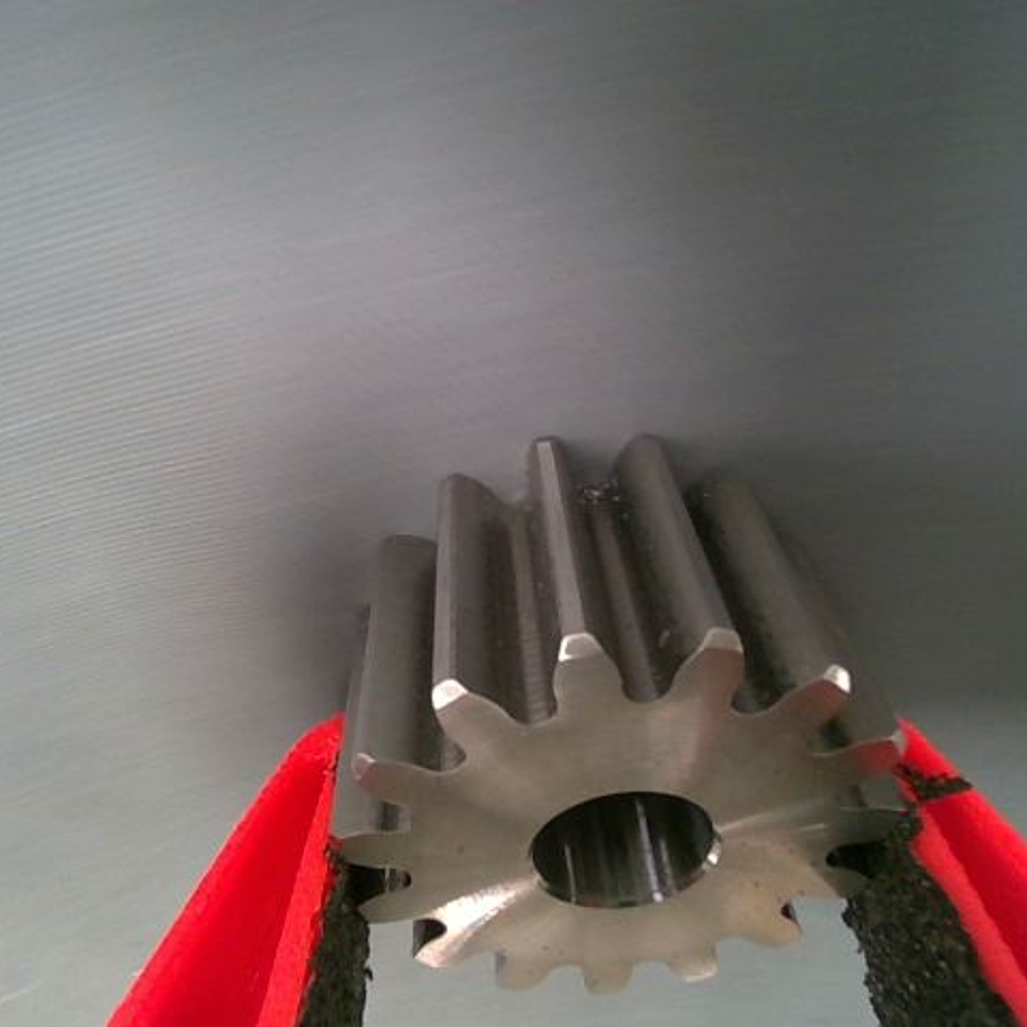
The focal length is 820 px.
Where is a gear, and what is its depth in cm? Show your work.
Location: (717, 822)
Opposite edges: (349, 721), (884, 709)
Size in the image = √((884 − 349)² + (721 − 709)²) = 535 px
Actual size ≈ 4.4 cm
Depth = focal length × actual size ÷ size in the image = 820 × 4.4 ÷ 535 = 6.7 cm
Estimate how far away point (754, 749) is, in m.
0.066
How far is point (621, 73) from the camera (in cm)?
6.7
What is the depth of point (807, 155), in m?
0.071
